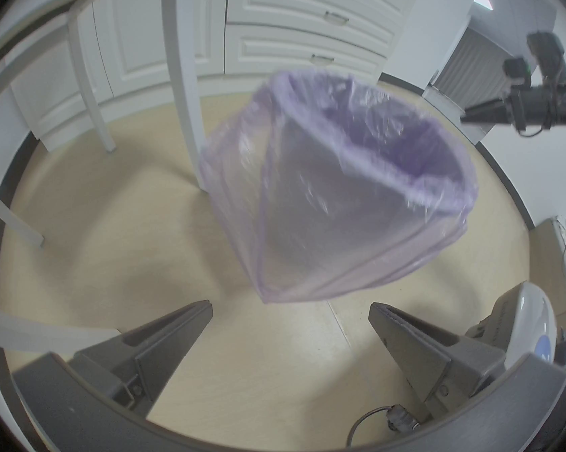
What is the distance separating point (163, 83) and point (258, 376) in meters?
0.831

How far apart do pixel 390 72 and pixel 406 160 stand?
6.295ft

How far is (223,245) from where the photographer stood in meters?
0.299

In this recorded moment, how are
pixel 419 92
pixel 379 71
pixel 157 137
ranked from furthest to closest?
pixel 419 92
pixel 379 71
pixel 157 137

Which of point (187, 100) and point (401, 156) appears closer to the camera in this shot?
point (187, 100)

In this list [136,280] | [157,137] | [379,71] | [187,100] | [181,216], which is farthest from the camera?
[379,71]

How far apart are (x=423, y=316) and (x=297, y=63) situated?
917 mm

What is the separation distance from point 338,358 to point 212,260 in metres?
0.268

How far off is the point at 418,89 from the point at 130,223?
2.834 m

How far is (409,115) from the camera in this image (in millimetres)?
188

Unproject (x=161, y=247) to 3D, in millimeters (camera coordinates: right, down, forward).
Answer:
(-219, 41, 276)

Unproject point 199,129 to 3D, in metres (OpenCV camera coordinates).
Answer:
(-0.125, -0.143, 0.224)

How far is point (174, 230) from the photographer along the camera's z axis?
0.967 feet

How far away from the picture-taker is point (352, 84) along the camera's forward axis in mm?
184

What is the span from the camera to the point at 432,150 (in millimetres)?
176

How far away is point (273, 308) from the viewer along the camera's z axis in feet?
0.875

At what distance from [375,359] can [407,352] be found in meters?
0.290

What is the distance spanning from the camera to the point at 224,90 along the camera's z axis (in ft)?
1.804

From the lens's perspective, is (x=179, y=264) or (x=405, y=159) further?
(x=179, y=264)

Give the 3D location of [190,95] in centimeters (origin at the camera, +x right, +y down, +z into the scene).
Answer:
(-11.9, -16.4, 17.3)

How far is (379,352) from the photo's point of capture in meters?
0.250

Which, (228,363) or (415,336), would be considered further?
(228,363)

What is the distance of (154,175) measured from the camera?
1.117 ft
